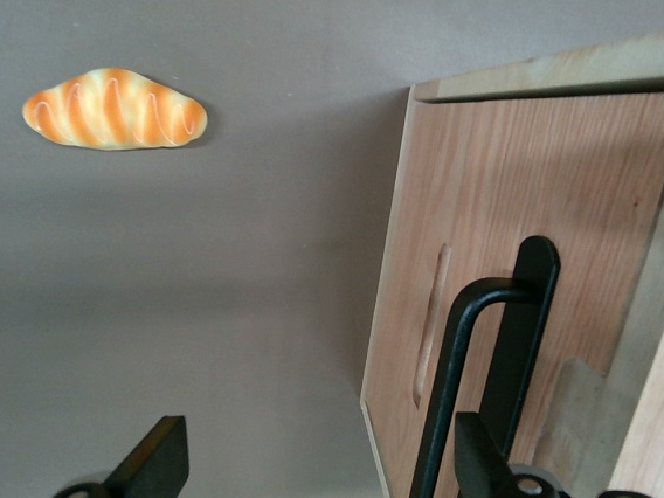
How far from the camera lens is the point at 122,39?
381 mm

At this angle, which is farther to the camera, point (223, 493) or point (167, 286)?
point (223, 493)

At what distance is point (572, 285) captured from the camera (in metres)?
0.168

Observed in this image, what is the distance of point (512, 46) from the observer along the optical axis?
0.415 m

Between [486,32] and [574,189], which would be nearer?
[574,189]

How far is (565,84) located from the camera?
17.8cm

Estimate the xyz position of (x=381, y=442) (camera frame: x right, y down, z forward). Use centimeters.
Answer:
(4.6, 17.8, 41.2)

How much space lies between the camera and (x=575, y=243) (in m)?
0.168

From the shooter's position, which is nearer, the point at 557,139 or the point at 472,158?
the point at 557,139

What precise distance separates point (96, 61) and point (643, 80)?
0.396 metres

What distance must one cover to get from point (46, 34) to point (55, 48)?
11 millimetres

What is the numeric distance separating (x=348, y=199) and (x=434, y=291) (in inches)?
6.10

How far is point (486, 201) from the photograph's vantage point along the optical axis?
24.7cm

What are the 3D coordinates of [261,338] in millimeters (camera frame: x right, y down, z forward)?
(-72, 92, 469)

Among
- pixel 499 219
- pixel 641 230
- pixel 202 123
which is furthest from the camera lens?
pixel 202 123

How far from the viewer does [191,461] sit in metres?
0.503

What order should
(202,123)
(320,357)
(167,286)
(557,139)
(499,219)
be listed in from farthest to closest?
(320,357), (167,286), (202,123), (499,219), (557,139)

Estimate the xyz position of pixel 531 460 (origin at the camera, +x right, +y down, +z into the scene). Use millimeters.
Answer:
(84, 88, 184)

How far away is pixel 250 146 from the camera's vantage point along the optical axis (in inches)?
16.38

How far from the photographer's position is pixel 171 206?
0.423 meters

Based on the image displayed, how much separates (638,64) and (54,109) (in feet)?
1.267

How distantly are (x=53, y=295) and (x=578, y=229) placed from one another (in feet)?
1.469

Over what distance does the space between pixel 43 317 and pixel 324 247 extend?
0.275 metres
